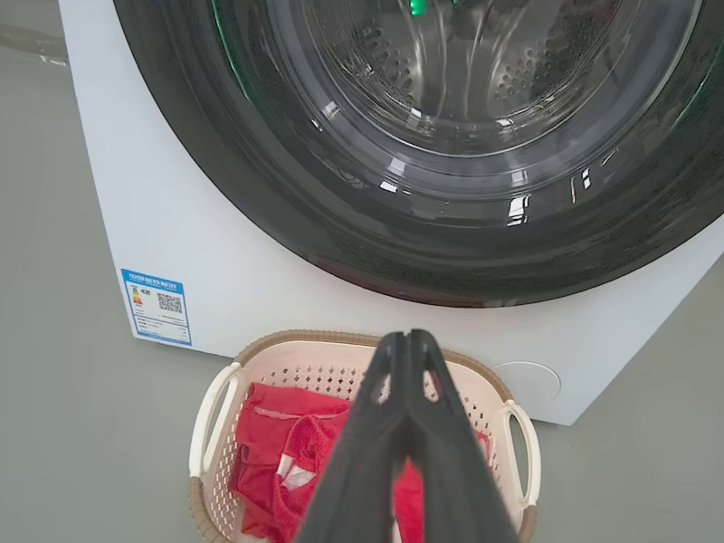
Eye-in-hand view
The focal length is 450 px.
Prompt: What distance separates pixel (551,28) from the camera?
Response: About 0.289 m.

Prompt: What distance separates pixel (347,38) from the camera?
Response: About 0.325 m.

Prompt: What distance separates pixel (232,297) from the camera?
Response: About 0.478 m.

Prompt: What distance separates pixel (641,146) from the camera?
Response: About 0.295 m.

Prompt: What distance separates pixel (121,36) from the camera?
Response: About 0.329 m.

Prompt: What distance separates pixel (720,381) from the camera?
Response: About 0.691 m.

